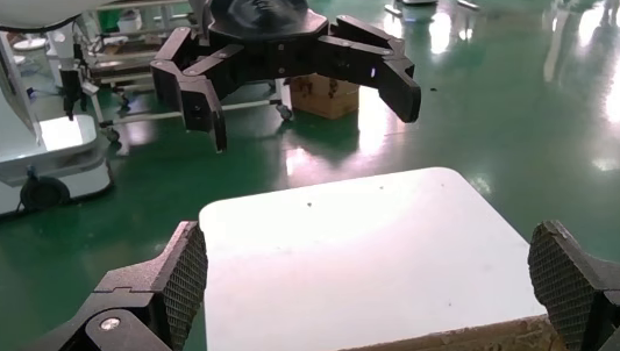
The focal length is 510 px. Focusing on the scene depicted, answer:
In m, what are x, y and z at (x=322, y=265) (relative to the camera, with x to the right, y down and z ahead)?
(0.023, 0.159, 0.884)

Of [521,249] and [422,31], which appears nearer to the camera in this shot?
[521,249]

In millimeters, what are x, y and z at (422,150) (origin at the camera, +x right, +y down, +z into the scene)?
(611, -131, 2731)

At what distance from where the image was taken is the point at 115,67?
2923 mm

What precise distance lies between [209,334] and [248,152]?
2027 mm

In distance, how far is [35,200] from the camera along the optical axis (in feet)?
7.208

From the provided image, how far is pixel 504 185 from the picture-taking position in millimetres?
2414

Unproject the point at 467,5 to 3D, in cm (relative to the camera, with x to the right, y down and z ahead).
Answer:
(173.5, -186.8, 563.2)

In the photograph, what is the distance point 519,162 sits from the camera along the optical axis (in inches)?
102.40

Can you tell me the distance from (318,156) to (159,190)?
2.673ft

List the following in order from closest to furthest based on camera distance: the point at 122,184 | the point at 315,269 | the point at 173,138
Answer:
the point at 315,269 < the point at 122,184 < the point at 173,138

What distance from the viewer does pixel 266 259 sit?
906 mm

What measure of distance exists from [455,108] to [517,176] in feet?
2.818

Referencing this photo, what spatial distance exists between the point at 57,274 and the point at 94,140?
636 millimetres

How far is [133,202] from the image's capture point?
2.319 metres

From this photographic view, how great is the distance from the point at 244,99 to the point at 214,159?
2.609 feet

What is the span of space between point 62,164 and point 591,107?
9.920 ft

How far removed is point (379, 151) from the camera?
2736mm

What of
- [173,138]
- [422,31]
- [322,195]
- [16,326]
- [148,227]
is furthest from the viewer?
[422,31]

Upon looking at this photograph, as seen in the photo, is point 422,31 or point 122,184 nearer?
point 122,184

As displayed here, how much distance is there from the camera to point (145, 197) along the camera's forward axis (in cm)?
235.7

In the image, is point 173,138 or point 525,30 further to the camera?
point 525,30

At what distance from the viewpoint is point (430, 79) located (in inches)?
144.99
